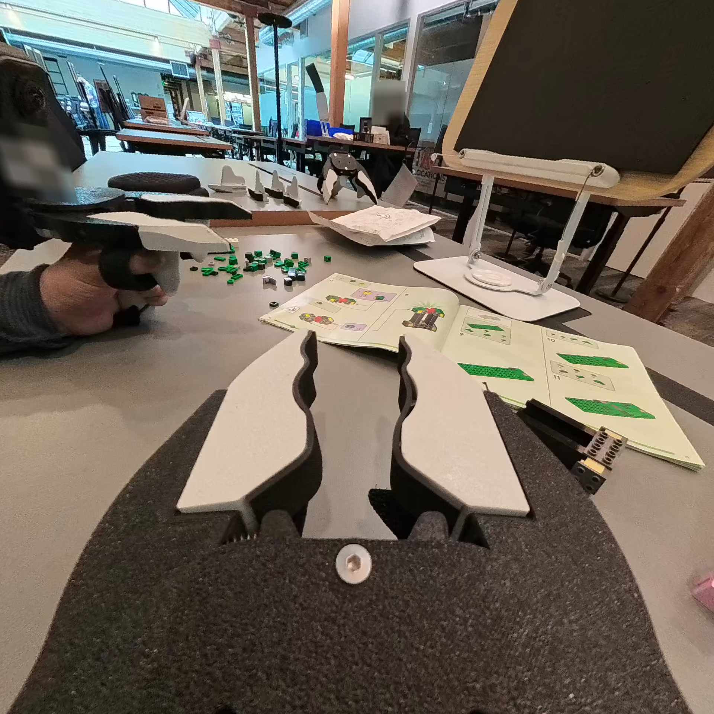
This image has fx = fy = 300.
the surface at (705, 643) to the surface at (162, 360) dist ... 369 mm.
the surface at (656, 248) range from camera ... 2825 mm.
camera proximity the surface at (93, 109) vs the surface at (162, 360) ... The surface at (162, 360).
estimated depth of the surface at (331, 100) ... 4425 mm.
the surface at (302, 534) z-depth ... 157 mm.
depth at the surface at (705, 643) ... 135 mm.
